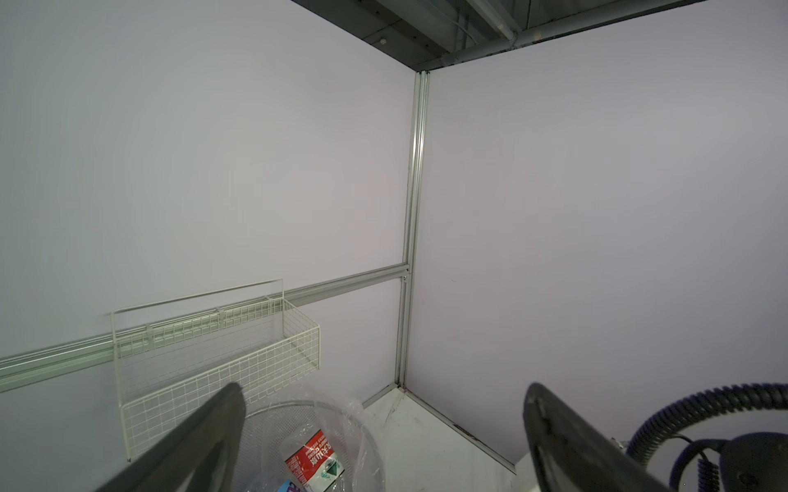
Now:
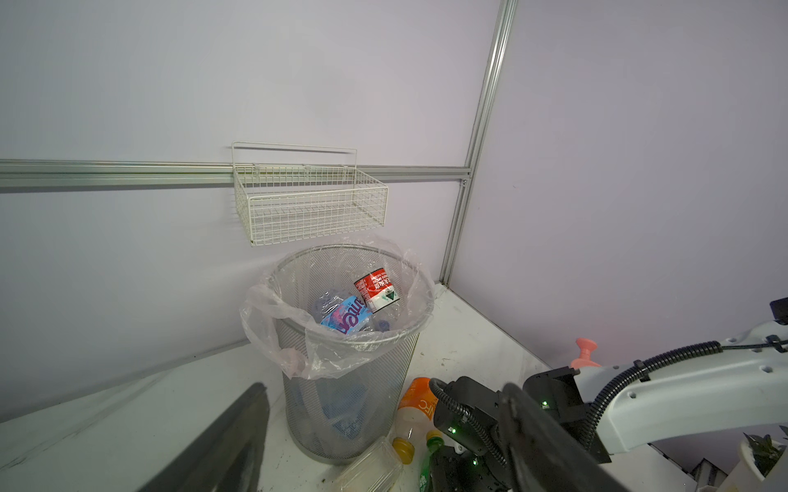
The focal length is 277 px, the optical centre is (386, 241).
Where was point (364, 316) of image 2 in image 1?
out of view
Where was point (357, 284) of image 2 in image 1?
[289, 463]
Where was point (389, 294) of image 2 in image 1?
[331, 468]
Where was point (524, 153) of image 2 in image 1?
[455, 248]
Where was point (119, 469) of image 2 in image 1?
out of view
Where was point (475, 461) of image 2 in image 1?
out of view
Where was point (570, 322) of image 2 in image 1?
hidden
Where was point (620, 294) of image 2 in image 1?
[571, 384]
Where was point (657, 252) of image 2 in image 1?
[592, 340]
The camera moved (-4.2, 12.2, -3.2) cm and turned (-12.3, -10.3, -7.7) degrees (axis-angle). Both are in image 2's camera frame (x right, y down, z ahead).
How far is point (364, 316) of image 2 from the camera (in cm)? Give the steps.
Same point in image 1: out of view, so can't triangulate
Depth by eye ~ 49.4 cm
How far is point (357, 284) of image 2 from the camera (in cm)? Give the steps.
Same point in image 1: (289, 463)
Lens distortion: small, but non-square pixels can throw off triangulation
Depth by eye ~ 53.0 cm
